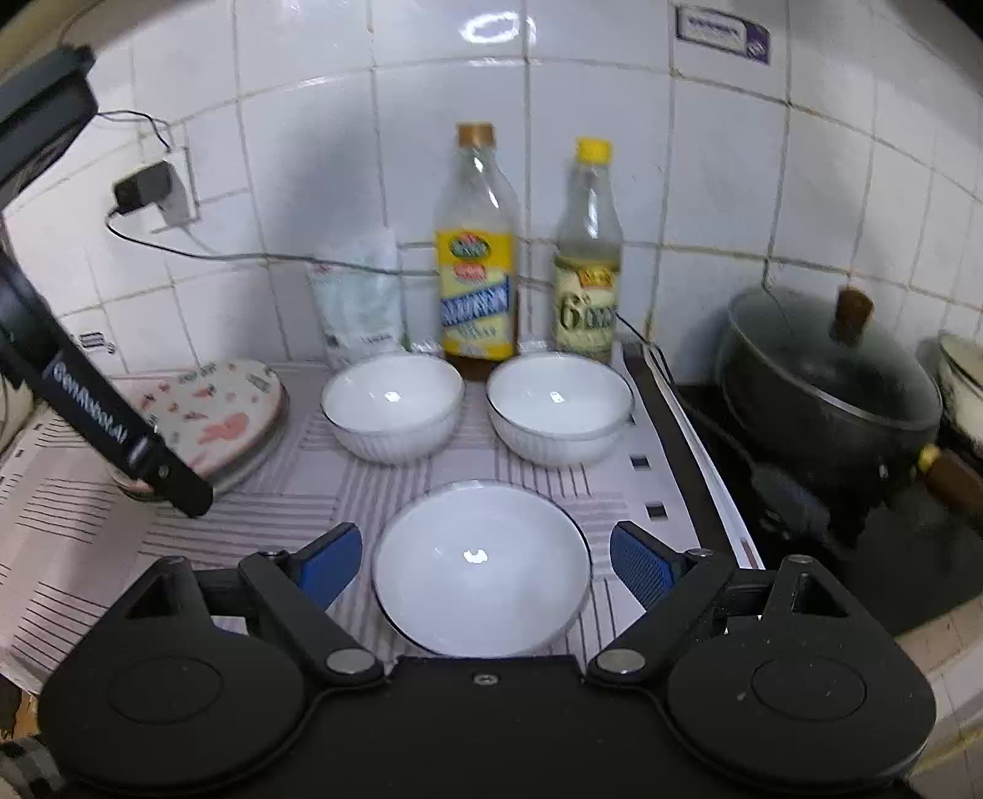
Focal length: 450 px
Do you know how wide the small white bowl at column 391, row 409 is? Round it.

I'd put it at 11 centimetres.

